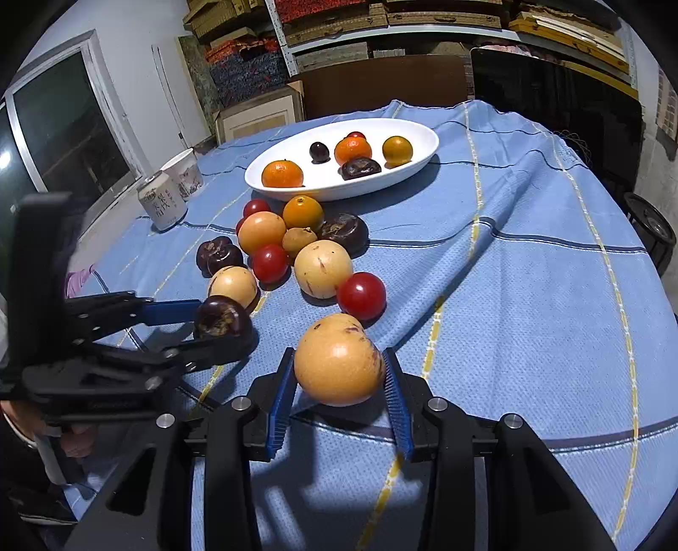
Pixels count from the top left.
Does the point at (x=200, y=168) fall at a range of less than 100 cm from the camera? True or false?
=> True
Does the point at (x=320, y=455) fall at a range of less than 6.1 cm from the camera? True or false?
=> False
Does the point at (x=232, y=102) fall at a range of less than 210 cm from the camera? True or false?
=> True
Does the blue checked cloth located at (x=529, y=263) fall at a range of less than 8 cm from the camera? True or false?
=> False
